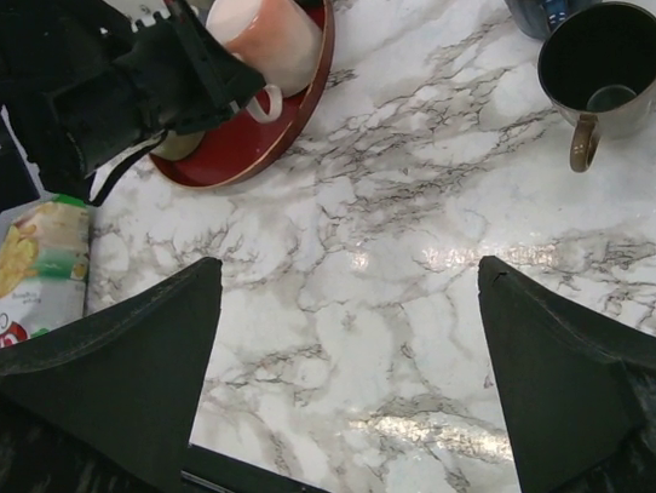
Suppose the picture is shown in a mirror. Does the handle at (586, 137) then appear on the left? Answer in JSON. -> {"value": "yes"}
Would the horizontal pixel coordinate of the centre be larger than that of the handle? Answer in JSON. -> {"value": "no"}
